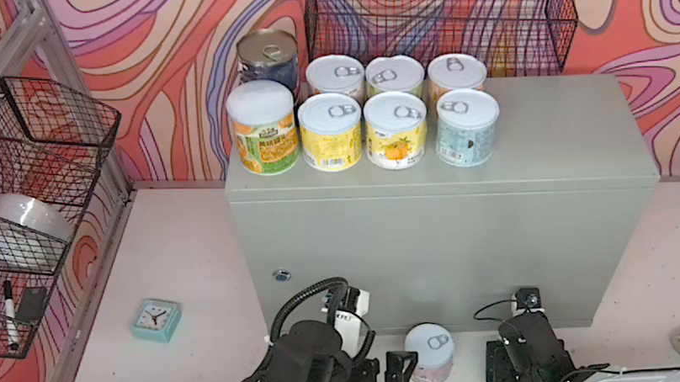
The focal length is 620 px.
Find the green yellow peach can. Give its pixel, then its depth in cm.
(267, 153), 72.8 cm
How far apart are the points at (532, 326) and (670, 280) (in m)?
0.458
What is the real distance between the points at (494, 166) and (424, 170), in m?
0.088
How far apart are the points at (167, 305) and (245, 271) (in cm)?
23.6
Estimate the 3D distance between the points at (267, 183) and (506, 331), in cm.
35.2
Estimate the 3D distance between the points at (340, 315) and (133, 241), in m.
0.636
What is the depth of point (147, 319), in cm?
100.4
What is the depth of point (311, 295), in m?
0.597
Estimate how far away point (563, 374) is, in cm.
77.2
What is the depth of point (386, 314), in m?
1.039
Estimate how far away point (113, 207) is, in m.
1.252
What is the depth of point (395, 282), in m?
1.029
